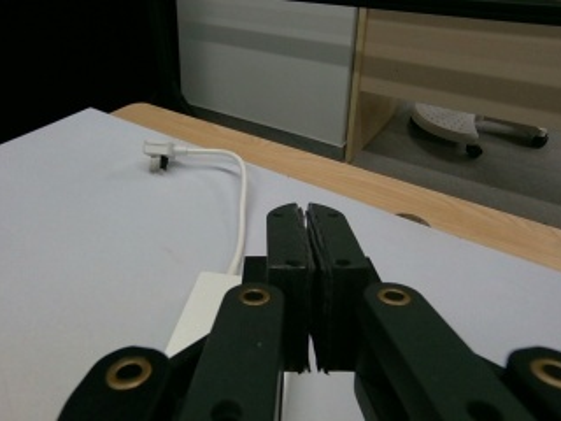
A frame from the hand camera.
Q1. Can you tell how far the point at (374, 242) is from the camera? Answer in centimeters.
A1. It's roughly 37.4cm from the lens.

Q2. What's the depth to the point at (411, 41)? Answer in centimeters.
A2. It's about 129.7cm away.

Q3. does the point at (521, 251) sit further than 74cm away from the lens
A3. nope

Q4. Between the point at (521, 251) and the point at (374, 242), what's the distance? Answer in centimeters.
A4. About 15.2cm.

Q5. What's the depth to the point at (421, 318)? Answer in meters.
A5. 0.065m from the camera.

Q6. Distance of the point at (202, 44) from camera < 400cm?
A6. yep

